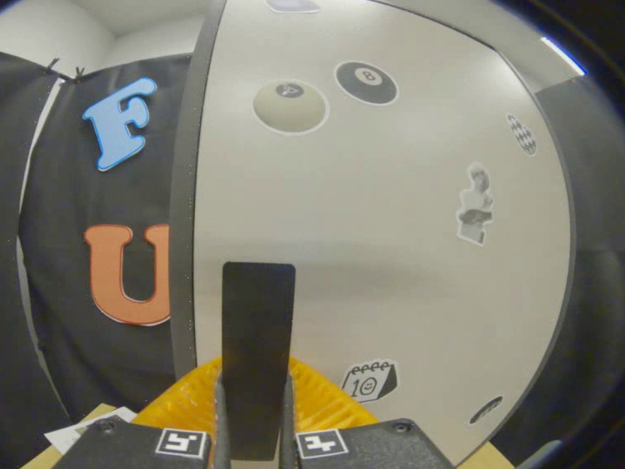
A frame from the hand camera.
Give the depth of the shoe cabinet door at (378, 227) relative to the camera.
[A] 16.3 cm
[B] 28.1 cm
[A]
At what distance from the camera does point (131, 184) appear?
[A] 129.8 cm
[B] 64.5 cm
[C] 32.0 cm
[B]
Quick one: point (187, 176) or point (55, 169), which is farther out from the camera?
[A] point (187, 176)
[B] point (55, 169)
[B]
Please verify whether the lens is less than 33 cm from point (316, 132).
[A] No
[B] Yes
[B]
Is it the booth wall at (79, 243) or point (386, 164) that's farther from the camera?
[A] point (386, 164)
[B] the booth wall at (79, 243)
[B]
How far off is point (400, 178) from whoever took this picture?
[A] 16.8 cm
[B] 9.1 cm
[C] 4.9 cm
[A]
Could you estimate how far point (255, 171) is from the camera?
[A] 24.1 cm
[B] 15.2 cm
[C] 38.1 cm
[B]
